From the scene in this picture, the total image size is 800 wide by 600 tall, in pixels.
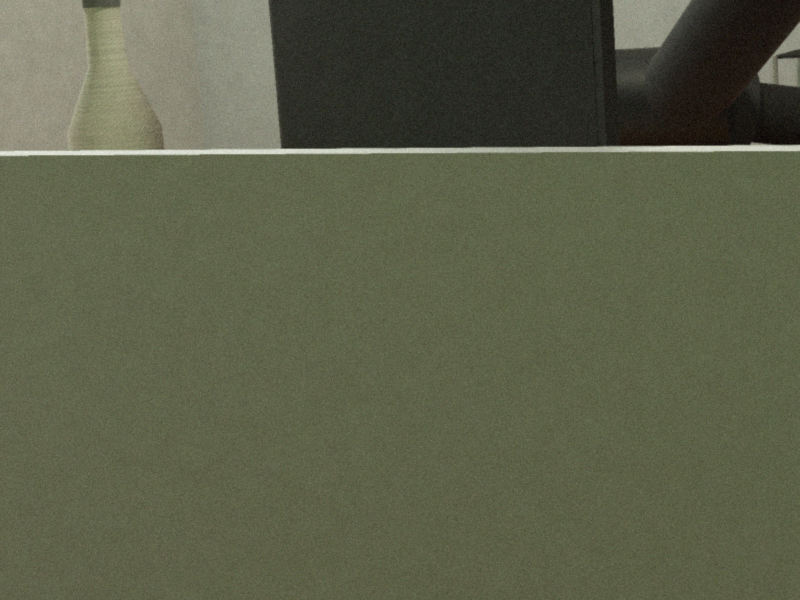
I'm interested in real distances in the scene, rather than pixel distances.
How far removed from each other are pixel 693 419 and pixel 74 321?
38.9cm

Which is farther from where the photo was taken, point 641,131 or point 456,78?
point 641,131

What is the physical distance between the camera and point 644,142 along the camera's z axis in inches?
60.91

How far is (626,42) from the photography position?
424.8 centimetres

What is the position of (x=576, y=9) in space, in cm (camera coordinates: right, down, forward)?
(9.5, -15.7, 88.9)

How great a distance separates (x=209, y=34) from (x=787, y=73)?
1.72 meters

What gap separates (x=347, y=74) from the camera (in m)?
1.26

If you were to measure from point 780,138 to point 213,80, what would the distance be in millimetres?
3460

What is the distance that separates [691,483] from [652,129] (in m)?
0.80

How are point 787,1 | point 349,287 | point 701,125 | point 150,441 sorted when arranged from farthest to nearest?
point 701,125 → point 787,1 → point 150,441 → point 349,287

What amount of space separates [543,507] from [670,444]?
8.0 cm

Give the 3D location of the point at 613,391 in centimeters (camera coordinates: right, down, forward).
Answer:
(10.3, 4.4, 79.4)

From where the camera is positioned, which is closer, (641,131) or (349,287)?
(349,287)

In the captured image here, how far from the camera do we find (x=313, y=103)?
4.420 feet

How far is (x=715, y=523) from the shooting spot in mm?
779

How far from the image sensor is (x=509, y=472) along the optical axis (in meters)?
0.83

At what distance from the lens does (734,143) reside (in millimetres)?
1538

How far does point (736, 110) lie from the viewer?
153.6 centimetres

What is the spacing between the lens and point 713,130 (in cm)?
151.5

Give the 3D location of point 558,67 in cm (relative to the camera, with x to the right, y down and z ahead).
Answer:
(8.8, -13.0, 91.9)

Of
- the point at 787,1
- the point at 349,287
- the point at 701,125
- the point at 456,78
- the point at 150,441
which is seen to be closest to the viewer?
the point at 349,287

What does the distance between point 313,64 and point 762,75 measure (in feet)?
9.70

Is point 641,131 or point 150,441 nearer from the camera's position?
point 150,441
